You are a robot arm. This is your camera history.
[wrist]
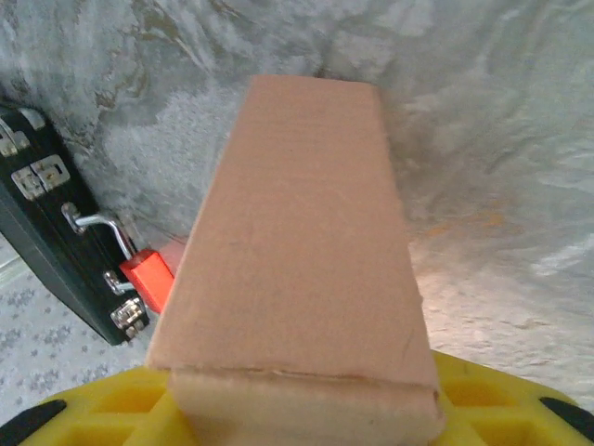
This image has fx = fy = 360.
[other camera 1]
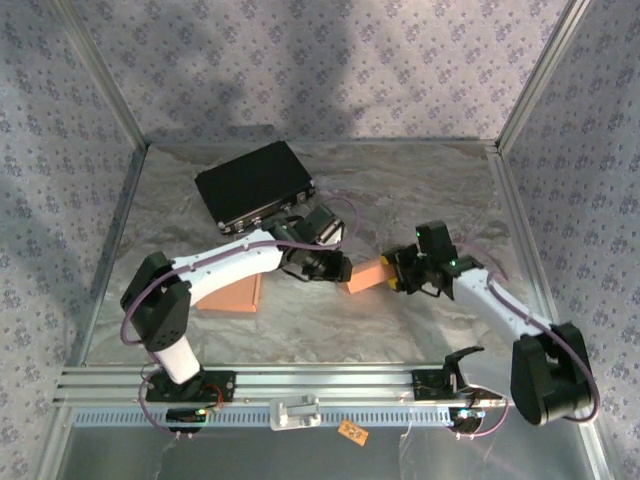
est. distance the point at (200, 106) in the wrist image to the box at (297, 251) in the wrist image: 5 inches.
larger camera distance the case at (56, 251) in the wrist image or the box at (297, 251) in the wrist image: The case.
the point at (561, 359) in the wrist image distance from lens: 5 inches.
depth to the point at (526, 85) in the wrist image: 4 inches.
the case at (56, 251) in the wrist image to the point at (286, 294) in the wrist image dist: 15 inches.
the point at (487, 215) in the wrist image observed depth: 5 inches.
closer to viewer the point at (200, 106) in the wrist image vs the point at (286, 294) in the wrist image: The point at (286, 294) in the wrist image.
